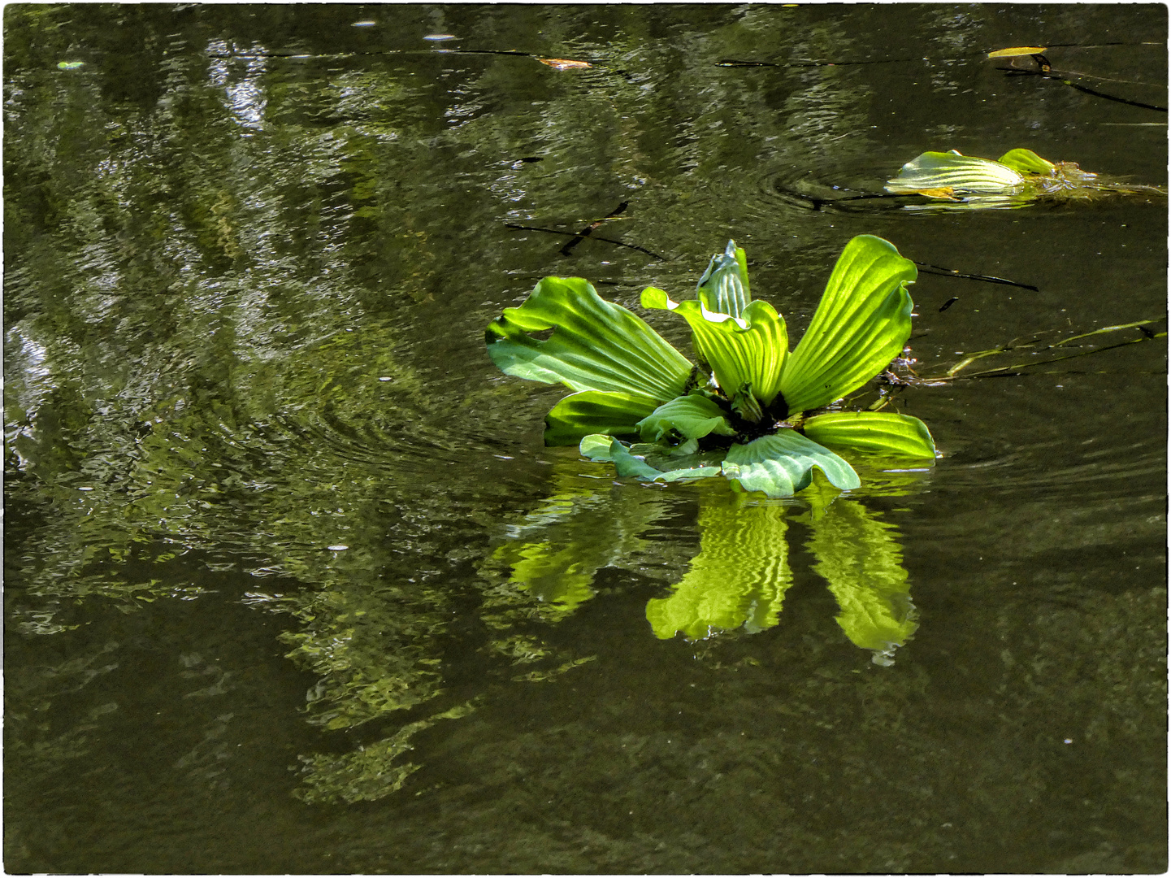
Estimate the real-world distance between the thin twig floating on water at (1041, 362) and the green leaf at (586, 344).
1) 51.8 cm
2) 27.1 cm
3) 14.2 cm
2
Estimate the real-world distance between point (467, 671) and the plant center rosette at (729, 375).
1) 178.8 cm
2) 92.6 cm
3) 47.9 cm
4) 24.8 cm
4
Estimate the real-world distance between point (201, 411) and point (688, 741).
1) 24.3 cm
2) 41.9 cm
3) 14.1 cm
2
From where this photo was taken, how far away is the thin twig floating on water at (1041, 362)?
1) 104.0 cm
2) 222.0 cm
1
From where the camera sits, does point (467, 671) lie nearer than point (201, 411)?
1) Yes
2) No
1
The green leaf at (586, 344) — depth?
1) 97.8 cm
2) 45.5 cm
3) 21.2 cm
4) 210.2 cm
1
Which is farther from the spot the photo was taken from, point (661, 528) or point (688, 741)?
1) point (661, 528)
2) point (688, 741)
1
